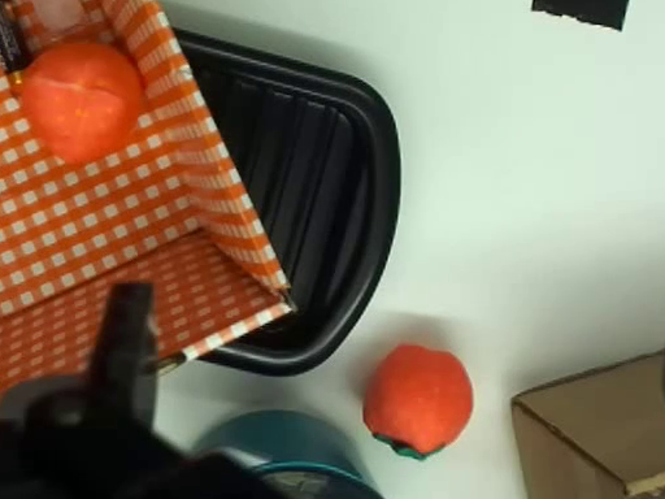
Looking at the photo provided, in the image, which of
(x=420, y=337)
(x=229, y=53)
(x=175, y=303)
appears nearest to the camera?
(x=175, y=303)

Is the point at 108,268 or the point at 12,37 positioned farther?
the point at 108,268

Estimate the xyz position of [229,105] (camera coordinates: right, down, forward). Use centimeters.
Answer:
(-5.3, -7.3, 47.9)

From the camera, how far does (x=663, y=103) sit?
518 mm

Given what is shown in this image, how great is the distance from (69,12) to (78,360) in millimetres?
158

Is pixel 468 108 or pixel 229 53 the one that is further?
pixel 468 108

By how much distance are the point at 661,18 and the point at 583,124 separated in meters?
0.07

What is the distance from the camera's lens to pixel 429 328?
52.4 centimetres

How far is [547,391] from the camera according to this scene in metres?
0.53

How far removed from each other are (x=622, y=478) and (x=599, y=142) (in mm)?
178

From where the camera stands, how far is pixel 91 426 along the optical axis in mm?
112

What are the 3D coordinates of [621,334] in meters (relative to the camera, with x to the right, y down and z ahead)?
(0.155, 0.045, 0.542)

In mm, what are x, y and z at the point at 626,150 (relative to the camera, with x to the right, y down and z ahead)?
(153, -53, 521)

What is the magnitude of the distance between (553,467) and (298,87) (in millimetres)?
225

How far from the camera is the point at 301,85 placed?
462 millimetres

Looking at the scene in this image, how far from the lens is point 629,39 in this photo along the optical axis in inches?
20.02

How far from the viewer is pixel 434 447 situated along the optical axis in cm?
49.2

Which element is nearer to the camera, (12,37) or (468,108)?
(12,37)

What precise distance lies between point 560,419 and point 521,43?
19.0 centimetres

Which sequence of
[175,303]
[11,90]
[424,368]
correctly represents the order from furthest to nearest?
[424,368] → [11,90] → [175,303]

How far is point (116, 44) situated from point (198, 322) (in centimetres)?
13.9

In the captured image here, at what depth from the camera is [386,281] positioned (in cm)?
51.5

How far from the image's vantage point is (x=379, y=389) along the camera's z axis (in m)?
0.49
